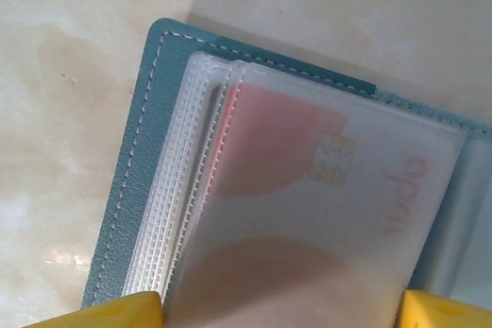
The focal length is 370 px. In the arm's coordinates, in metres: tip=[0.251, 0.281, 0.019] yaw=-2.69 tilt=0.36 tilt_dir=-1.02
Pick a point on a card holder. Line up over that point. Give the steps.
Card holder: at (276, 203)
Spot straight below the gripper: (280, 310)
Offset right in the image ≈ -0.001 m
Offset up in the image ≈ 0.028 m
Image right, in the arm's axes = (cos(yaw), sin(yaw)) = (cos(-2.69), sin(-2.69)) = (-0.900, -0.436)
Image up, in the arm's axes = (-sin(yaw), cos(yaw)) = (0.436, -0.900)
Move = offset right × image right + offset up × image up = -0.001 × (-0.900, -0.436) + 0.028 × (0.436, -0.900) = (0.013, -0.025) m
Target = tip + move = (0.251, 0.281) + (0.013, -0.025) = (0.264, 0.256) m
Distance to move = √(0.013² + (-0.025)²) = 0.028 m
Lined up to begin with (within 0.02 m)? 0.028 ≥ 0.02, so no
